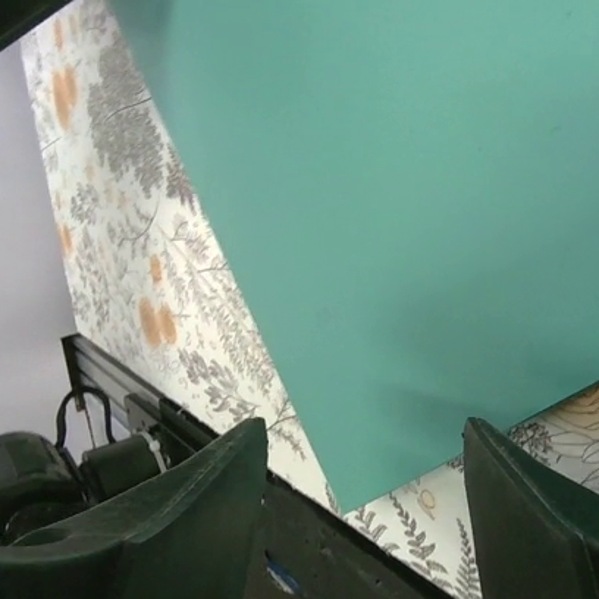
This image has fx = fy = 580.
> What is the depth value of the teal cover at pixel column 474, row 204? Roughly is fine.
Around 168 mm.
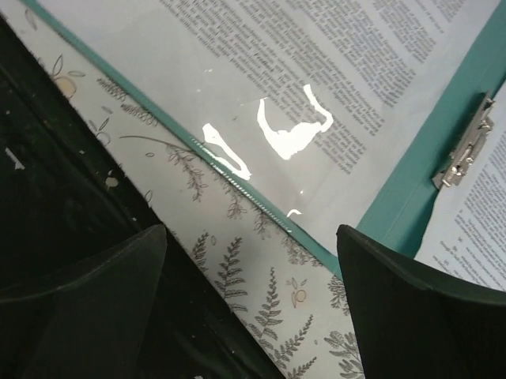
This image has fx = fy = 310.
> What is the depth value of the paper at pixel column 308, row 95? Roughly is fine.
Around 197 mm.
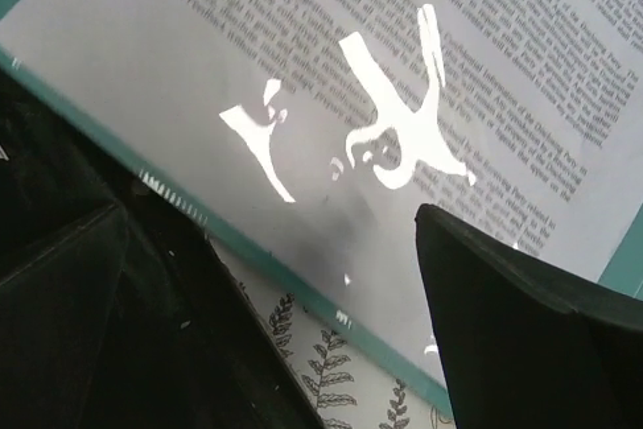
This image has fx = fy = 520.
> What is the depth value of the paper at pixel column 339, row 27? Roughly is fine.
Around 172 mm.
